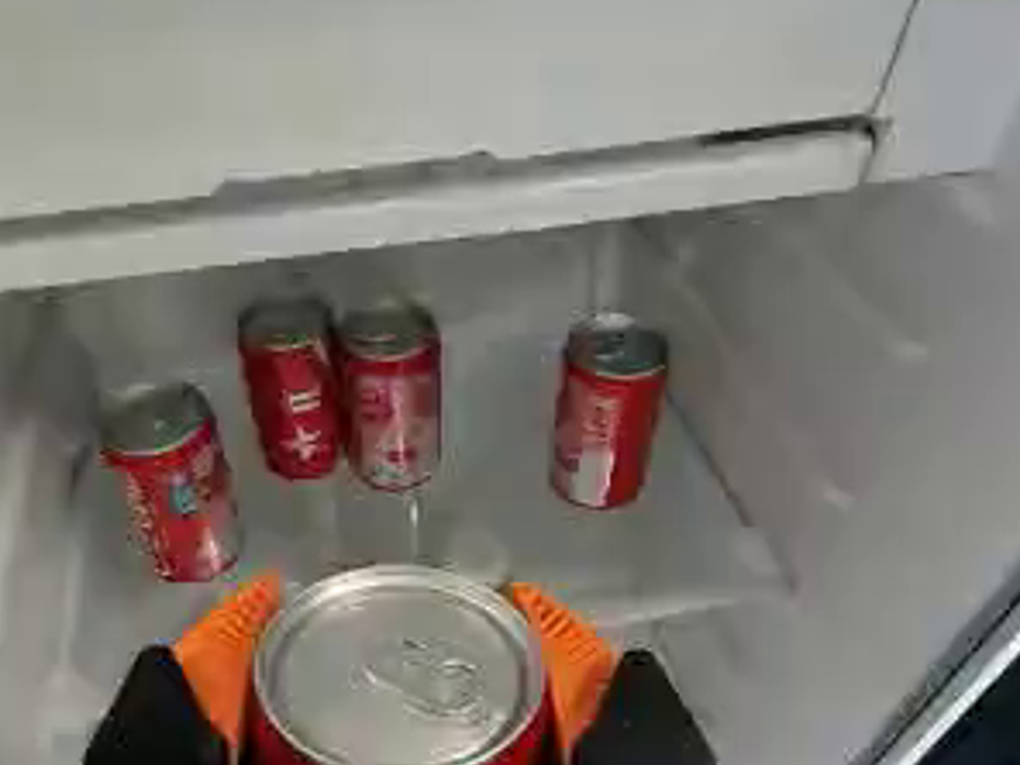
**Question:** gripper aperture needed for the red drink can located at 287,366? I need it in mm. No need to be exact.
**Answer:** 50 mm.

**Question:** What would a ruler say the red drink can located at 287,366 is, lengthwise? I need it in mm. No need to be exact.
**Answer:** 104 mm.

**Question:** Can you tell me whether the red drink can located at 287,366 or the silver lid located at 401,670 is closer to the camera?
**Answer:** The silver lid.

